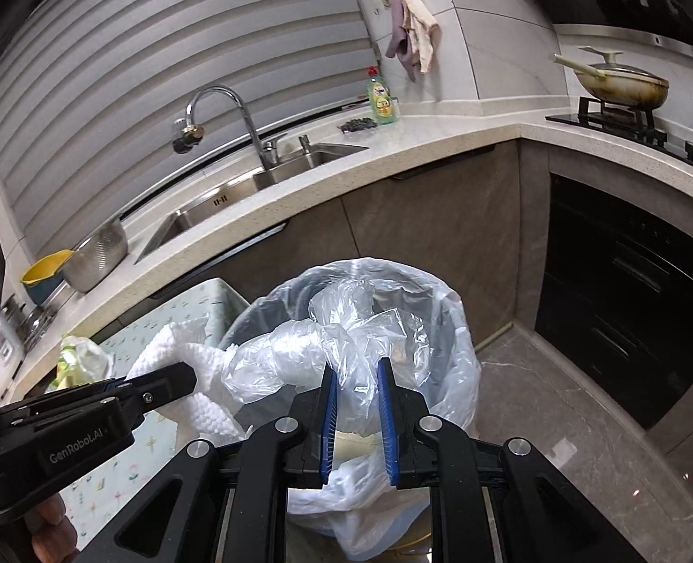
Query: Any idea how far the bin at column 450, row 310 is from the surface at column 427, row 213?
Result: Straight line: 40.9 centimeters.
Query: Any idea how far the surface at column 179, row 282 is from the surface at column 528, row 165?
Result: Straight line: 84.3 centimeters.
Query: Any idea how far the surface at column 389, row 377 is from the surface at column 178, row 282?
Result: Straight line: 47.5 centimeters.
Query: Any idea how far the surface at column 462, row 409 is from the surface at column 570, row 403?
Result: Straight line: 90.0 centimeters.
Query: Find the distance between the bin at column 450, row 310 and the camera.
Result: Depth: 24.2 centimeters.
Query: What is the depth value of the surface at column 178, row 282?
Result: Looks like 45.6 centimeters.
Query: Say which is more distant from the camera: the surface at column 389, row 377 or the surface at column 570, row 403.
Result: The surface at column 570, row 403 is more distant.
